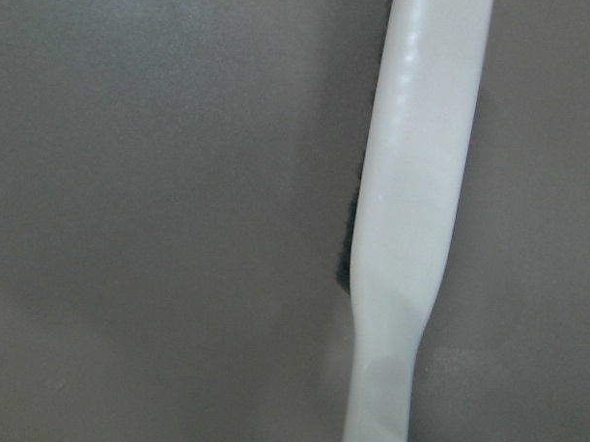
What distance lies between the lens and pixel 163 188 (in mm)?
225

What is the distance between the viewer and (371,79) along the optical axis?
22.4cm

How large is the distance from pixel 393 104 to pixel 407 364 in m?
0.101

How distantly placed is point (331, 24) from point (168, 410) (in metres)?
0.214

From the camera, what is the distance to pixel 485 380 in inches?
9.28

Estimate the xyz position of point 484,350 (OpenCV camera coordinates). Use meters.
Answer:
(0.100, 0.068, 0.235)

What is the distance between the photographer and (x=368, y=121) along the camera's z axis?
226 mm

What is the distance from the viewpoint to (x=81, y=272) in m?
0.226

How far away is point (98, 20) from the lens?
0.219m

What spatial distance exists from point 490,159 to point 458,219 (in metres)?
0.035

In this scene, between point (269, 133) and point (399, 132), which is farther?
point (269, 133)

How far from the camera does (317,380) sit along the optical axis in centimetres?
23.3

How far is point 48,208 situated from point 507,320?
242mm

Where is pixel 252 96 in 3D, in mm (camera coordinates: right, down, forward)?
(-21, -62, 223)

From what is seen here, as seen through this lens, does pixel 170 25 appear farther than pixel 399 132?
Yes

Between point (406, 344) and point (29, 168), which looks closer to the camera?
point (406, 344)

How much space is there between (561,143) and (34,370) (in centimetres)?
29.5

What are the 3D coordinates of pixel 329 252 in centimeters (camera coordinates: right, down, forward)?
(1.8, 1.6, 22.9)

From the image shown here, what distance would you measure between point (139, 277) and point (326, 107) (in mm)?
128

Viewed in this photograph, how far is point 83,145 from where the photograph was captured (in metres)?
0.223

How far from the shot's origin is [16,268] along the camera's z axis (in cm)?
22.5
